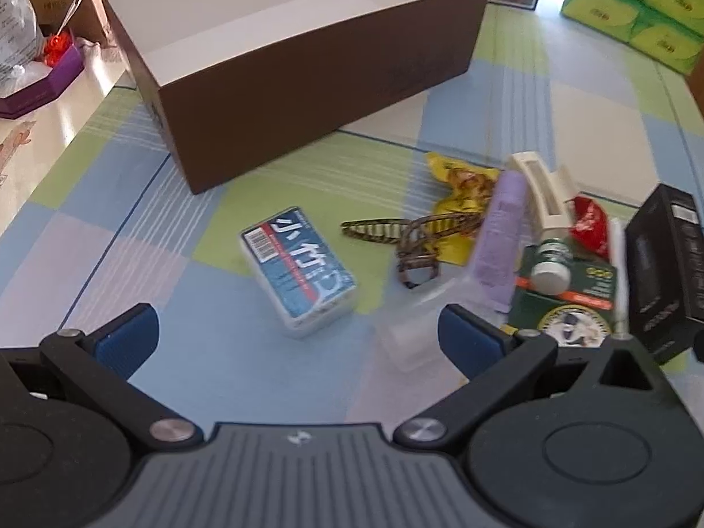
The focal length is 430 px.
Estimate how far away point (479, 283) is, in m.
0.294
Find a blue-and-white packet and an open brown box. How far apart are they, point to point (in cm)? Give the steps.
Blue-and-white packet: pixel (299, 268), depth ≈ 28.3 cm
Open brown box: pixel (296, 39), depth ≈ 29.5 cm
Difference in the image plane ≈ 16.2 cm
Depth difference = 29.5 - 28.3 = 1.2 cm
Straight-line distance = sqrt(difference in the image plane^2 + depth difference^2) = sqrt(16.2^2 + 1.2^2) = 16.2 cm
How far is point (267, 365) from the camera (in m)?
0.272
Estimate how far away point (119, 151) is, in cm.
39.7
